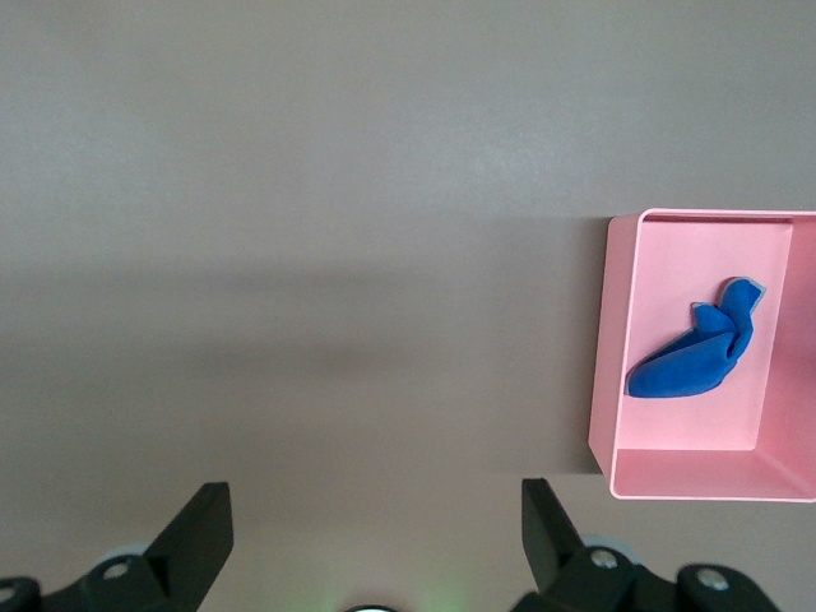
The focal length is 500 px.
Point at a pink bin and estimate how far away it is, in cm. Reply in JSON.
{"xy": [737, 440], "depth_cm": 64.8}
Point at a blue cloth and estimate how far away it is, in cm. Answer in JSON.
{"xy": [692, 364], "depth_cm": 56.2}
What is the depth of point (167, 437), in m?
0.656
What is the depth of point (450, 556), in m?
0.687
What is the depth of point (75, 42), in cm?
55.8
